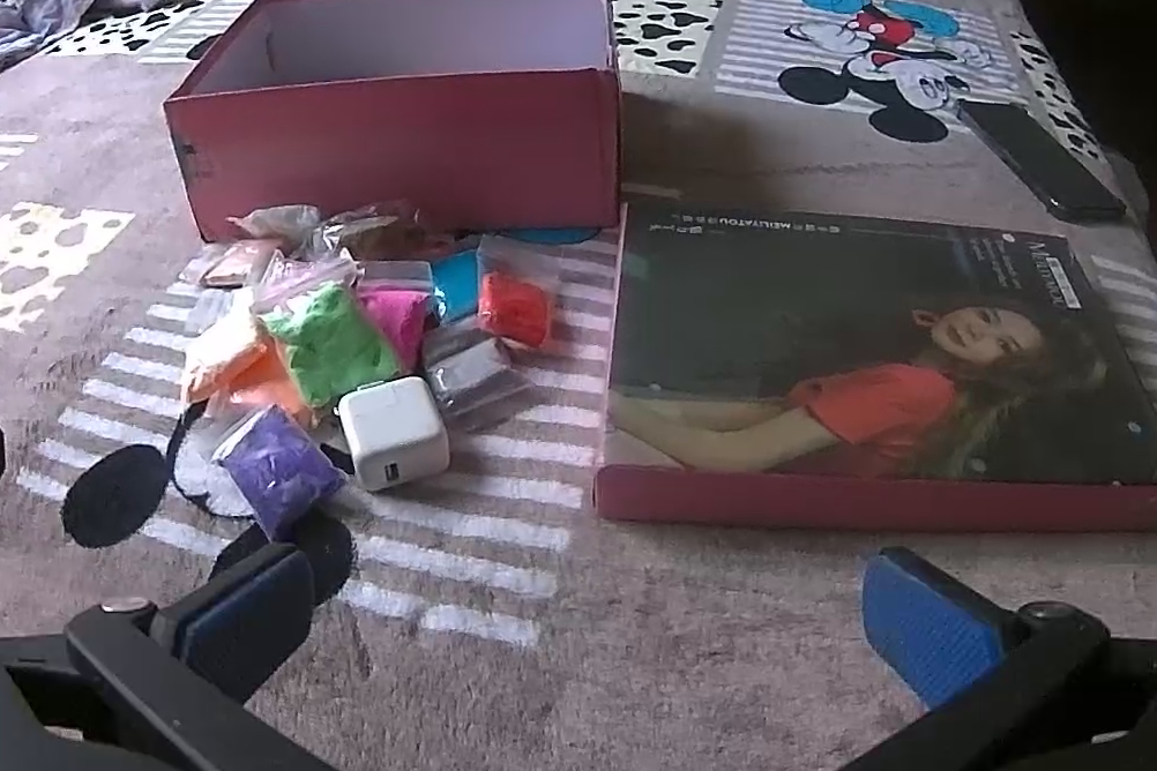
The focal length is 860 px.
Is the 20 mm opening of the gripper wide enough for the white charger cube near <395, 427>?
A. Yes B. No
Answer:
B
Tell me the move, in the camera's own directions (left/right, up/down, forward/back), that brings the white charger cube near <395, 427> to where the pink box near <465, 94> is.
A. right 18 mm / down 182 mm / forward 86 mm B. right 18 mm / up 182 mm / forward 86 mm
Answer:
B
